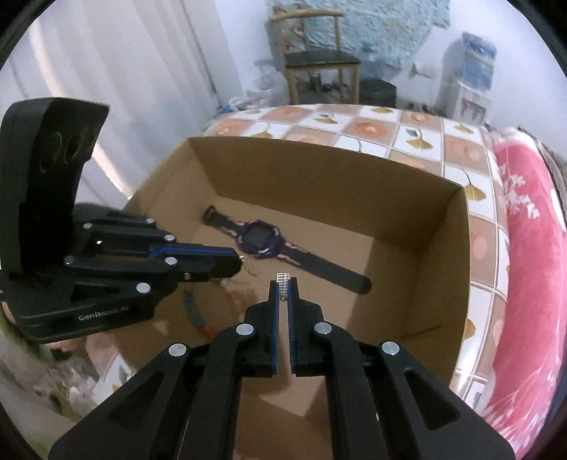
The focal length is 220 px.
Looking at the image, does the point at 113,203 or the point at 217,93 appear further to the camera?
the point at 217,93

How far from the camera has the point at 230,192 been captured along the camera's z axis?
0.294 m

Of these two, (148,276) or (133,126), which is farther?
(133,126)

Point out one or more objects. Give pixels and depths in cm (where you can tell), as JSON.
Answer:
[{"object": "water dispenser", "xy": [475, 71]}, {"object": "wooden chair", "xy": [316, 60], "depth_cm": 84.9}, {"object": "pink flowered blanket", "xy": [531, 247]}, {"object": "white wall", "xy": [438, 52]}, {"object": "covering", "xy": [375, 131], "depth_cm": 34.9}, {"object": "blue patterned cloth", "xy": [372, 31]}]

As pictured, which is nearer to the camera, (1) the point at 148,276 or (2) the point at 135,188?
(1) the point at 148,276

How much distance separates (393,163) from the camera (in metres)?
0.147

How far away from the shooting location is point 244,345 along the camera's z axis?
0.073m

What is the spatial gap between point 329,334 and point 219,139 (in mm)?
213

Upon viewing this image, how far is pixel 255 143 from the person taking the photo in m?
0.198

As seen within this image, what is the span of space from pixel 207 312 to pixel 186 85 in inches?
60.86

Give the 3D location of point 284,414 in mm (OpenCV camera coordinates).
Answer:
(4, 174, 157)

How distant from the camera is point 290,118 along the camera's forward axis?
41.8cm

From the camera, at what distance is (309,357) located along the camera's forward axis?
0.225ft

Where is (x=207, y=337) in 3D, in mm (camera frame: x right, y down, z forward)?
(-80, 113, 209)

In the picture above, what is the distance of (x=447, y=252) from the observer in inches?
5.16

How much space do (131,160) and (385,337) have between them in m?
1.410

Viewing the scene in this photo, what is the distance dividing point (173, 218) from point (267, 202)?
0.121 meters

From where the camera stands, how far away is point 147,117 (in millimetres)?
1002
